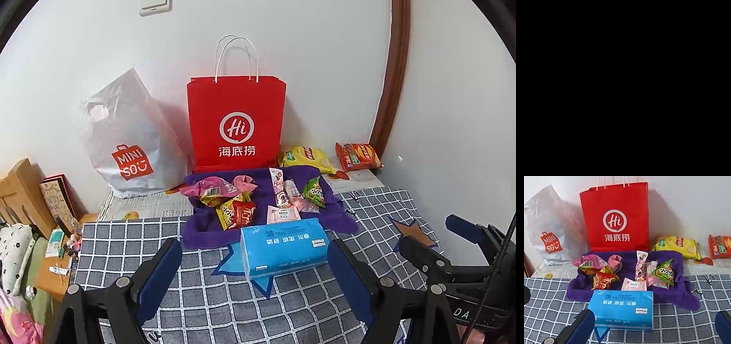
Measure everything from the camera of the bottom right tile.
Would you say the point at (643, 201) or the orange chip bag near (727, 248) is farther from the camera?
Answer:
The orange chip bag near (727, 248)
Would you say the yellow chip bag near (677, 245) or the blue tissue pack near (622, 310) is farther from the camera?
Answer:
The yellow chip bag
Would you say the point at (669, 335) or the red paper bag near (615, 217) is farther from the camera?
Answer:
The red paper bag near (615, 217)
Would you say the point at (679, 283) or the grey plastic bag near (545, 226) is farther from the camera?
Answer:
The grey plastic bag near (545, 226)
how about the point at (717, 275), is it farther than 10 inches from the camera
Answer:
Yes
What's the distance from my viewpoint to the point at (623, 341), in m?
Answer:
Approx. 0.302 metres
